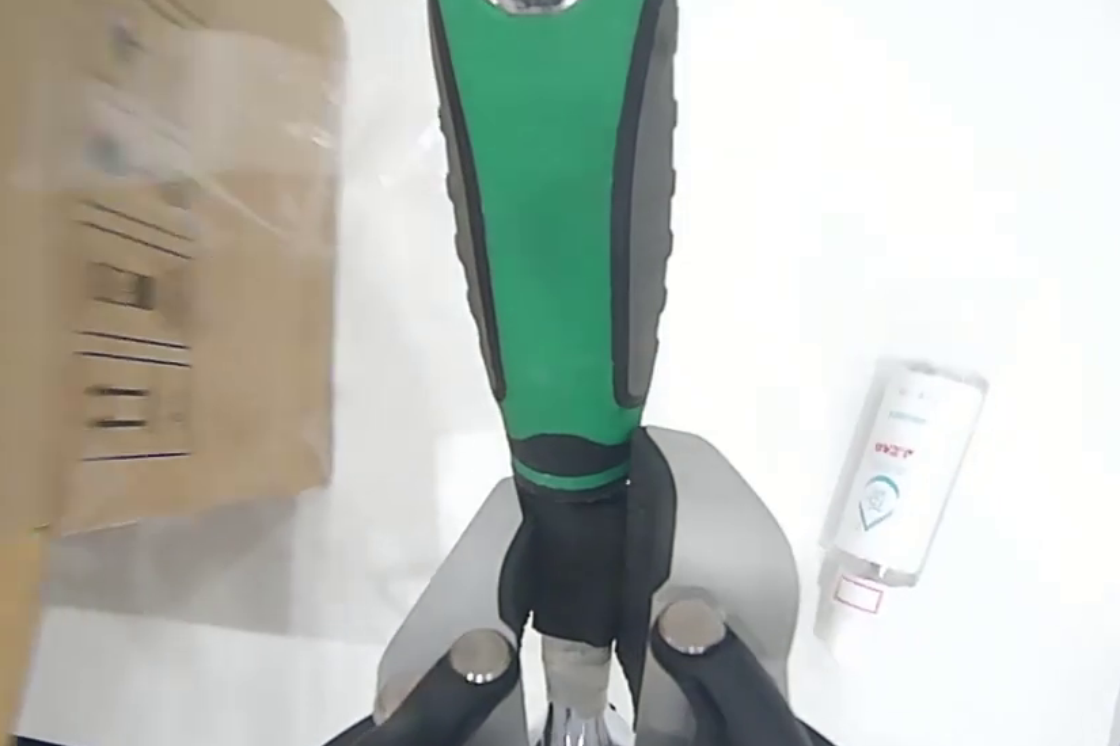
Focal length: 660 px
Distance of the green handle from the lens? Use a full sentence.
The green handle appears at a camera distance of 6.2 cm.
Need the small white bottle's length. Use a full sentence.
A ruler laid along the small white bottle would read about 13.5 cm.
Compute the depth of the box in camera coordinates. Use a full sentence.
From where the picture was taken, the box is about 17.2 cm away.
